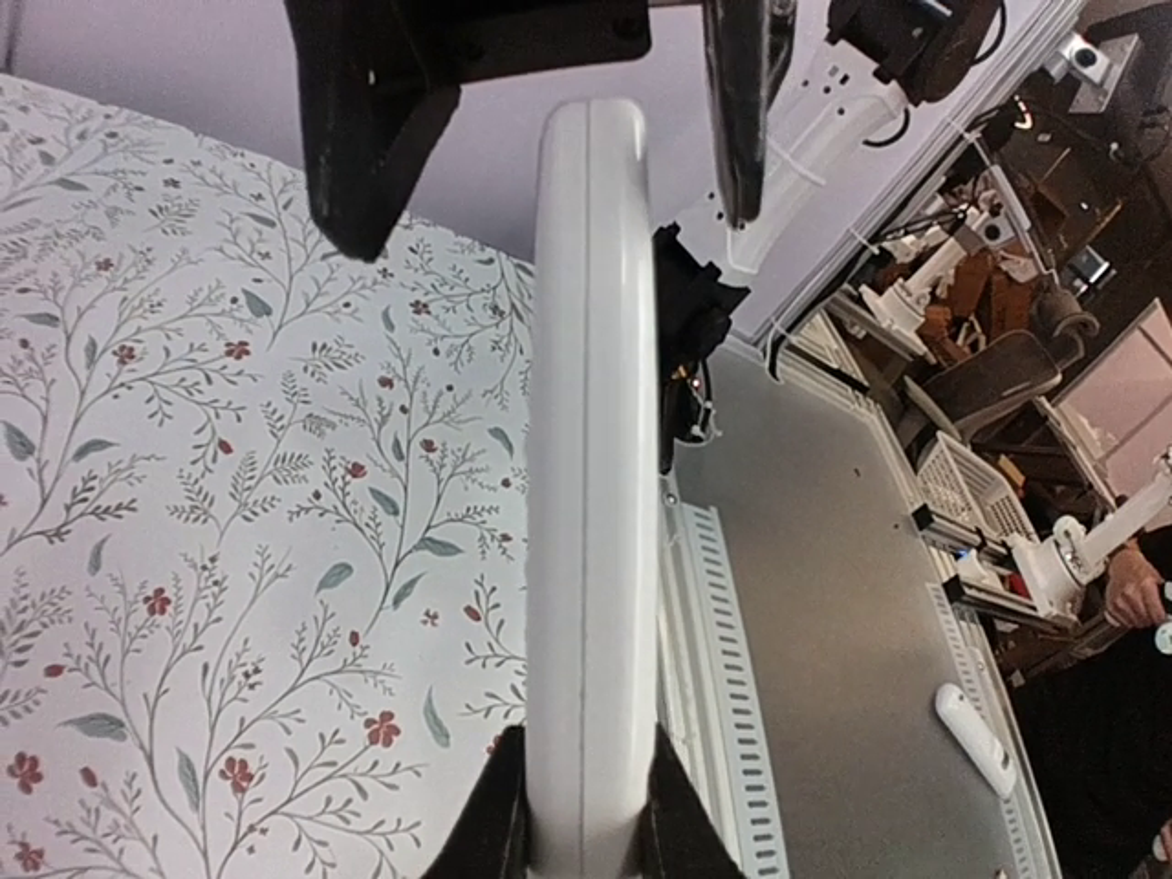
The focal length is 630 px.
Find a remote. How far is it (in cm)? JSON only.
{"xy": [965, 724], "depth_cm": 46.8}
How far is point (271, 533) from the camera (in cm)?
29.7
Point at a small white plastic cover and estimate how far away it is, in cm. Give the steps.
Pixel: (592, 572)
Edges: (529, 489), (656, 490)
Size in the image = sqrt((656 - 529)^2 + (490 - 489)^2) = 127 px
Real size ≈ 1.5 cm
Distance = focal length * real size / size in the image = 630 * 1.5 / 127 = 7.4 cm
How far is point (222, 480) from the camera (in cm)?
30.0
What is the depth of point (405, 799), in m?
0.245
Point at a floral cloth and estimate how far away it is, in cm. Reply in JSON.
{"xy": [262, 444], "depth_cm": 32.9}
